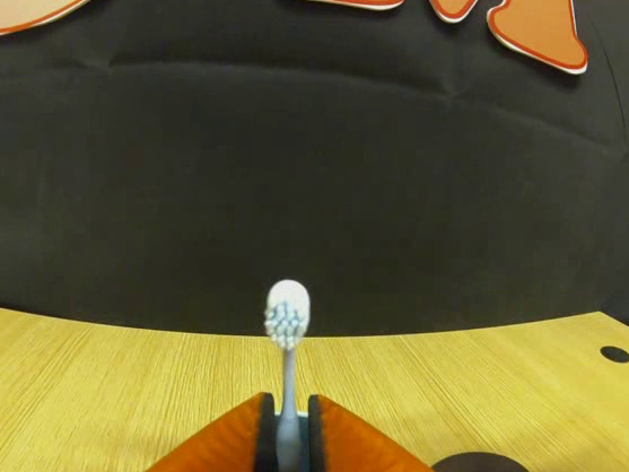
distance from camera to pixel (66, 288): 0.354 m
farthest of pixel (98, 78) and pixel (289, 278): pixel (289, 278)
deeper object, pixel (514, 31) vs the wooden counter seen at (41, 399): pixel (514, 31)
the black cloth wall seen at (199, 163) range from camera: 0.329 m
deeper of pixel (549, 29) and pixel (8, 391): pixel (549, 29)
